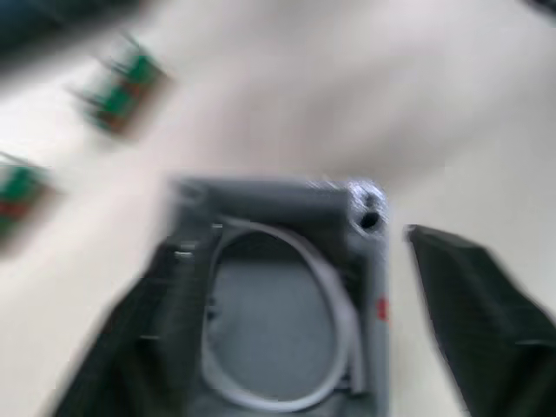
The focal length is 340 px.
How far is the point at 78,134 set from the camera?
0.594 ft

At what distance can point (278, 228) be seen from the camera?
11.7 cm

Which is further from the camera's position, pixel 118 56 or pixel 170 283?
pixel 118 56

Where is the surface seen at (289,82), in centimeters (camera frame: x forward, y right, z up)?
(18.3, 0.6, 6.7)

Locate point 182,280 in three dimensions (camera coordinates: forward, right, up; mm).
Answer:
(69, -19, -14)

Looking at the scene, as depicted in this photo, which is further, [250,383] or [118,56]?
[118,56]

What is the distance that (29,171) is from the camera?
16.8cm

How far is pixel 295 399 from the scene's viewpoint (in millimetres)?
101

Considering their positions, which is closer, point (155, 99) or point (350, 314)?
point (350, 314)

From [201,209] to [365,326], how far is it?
0.063 m

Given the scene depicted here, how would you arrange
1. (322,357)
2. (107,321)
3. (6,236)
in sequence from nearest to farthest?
1. (107,321)
2. (322,357)
3. (6,236)

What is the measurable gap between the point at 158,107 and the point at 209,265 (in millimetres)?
126

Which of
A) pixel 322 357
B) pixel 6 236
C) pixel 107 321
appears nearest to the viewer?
pixel 107 321

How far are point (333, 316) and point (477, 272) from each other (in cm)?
5.0

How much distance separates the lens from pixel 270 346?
0.109 meters

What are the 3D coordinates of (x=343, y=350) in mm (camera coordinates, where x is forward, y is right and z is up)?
(104, 20, -43)

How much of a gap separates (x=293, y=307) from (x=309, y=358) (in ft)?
0.053

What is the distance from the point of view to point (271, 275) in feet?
0.383

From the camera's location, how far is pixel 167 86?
0.189m

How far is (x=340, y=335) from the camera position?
10.5 centimetres

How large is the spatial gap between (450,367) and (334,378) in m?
0.036

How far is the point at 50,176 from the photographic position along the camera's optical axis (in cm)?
17.3

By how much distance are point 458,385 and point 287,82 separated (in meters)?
0.157
